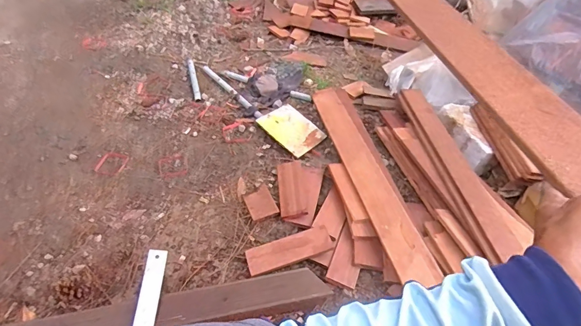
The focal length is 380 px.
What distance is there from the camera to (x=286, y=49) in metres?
1.476

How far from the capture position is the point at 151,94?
1.258 metres

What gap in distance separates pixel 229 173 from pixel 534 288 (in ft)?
2.755

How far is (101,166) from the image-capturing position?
102.6 centimetres

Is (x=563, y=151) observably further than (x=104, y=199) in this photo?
No

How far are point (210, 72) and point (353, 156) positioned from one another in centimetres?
62.4

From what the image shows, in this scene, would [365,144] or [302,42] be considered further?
[302,42]

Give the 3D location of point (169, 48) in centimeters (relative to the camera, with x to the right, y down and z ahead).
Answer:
(-46.0, -43.5, 145.1)

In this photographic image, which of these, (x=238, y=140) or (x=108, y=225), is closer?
(x=108, y=225)

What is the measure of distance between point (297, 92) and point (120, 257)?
2.369 ft

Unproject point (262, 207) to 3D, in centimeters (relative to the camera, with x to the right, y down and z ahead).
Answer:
(-6.8, 10.8, 92.9)

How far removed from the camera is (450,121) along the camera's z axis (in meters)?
1.082

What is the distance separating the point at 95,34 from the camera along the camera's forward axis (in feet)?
4.891

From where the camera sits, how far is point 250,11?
1.680 metres

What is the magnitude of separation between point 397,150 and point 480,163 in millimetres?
215

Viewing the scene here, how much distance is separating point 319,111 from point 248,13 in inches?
29.44

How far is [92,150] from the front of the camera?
1.068 metres

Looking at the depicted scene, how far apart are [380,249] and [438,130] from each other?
0.388m

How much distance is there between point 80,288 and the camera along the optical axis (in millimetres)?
772

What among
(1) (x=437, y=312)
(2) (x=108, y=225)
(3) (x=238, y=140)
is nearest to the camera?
(1) (x=437, y=312)

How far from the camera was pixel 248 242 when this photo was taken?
87.7 centimetres

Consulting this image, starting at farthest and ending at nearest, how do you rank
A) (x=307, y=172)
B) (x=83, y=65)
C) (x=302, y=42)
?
(x=302, y=42) → (x=83, y=65) → (x=307, y=172)

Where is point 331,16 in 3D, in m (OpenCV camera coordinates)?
(0.173, -0.612, 1.597)
